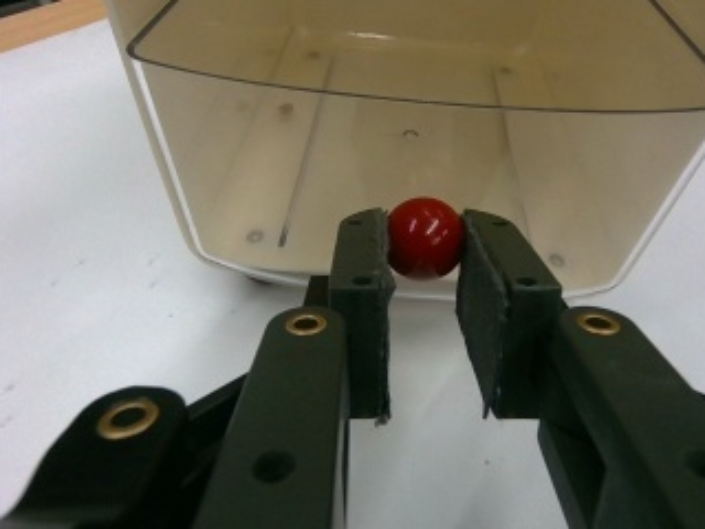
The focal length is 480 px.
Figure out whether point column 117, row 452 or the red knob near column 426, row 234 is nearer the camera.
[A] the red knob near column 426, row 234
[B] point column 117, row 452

[B] point column 117, row 452

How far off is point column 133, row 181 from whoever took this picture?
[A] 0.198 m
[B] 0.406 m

[A] 0.198 m

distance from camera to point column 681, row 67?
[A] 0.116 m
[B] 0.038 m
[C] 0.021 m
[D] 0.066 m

[A] 0.116 m

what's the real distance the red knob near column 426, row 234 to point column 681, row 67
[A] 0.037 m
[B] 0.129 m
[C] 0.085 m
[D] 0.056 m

[C] 0.085 m

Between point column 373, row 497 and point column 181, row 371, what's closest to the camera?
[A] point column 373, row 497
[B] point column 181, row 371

[A] point column 373, row 497

